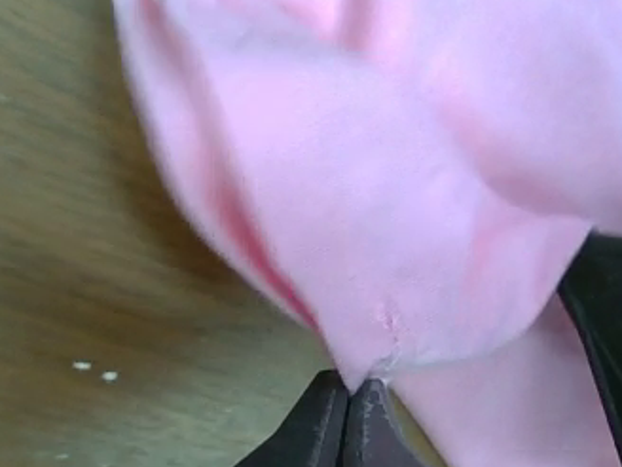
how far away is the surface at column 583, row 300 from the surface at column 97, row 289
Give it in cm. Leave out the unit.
12

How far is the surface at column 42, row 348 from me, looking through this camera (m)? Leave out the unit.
0.18

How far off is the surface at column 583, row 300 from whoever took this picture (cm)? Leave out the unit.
18

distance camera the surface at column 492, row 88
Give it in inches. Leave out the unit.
8

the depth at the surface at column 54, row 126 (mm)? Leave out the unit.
175

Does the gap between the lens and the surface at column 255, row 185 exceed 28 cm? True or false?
false

